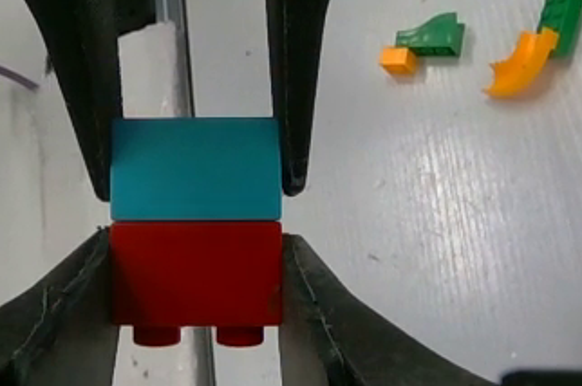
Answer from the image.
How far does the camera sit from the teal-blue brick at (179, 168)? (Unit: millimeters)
130 mm
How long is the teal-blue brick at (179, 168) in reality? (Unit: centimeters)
3.0 cm
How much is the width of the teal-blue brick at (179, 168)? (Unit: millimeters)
19 mm
